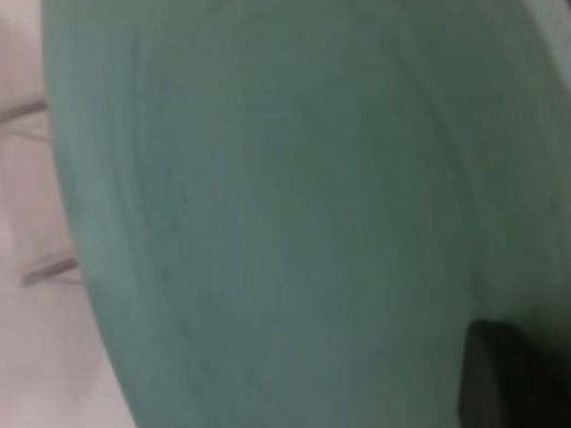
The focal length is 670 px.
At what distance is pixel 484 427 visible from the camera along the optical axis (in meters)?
0.106

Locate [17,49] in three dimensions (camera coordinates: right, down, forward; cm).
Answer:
(-14.3, -8.7, 35.2)

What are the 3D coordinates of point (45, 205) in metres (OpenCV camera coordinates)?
(-0.132, -0.005, 0.367)

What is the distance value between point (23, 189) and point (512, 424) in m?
0.321

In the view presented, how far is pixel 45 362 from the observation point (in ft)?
1.224

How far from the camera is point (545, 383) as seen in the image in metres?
0.103

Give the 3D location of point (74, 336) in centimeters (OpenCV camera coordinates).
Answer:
(-12.1, 7.0, 38.2)

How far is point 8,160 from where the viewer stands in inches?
13.91

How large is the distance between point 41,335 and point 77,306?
0.080 ft

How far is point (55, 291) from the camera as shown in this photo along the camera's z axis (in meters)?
0.373

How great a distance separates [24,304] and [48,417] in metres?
0.067

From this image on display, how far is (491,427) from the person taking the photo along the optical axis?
9.9cm

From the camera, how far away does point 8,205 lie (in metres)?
0.355

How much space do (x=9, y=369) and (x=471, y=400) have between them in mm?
307

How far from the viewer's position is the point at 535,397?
0.324 feet

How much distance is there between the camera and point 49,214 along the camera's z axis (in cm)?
36.8
